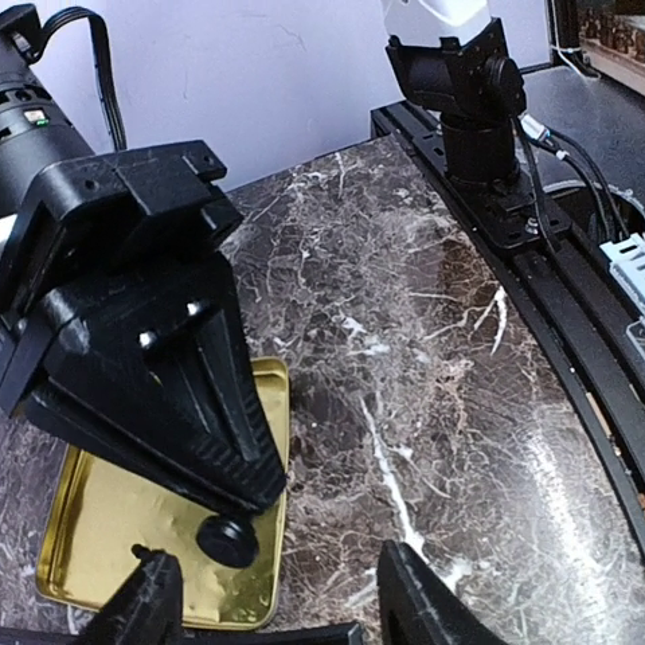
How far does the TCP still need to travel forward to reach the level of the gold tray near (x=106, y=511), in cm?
14.6 cm
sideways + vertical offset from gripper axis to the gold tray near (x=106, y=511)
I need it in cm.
11.5 cm left; 14.6 cm down
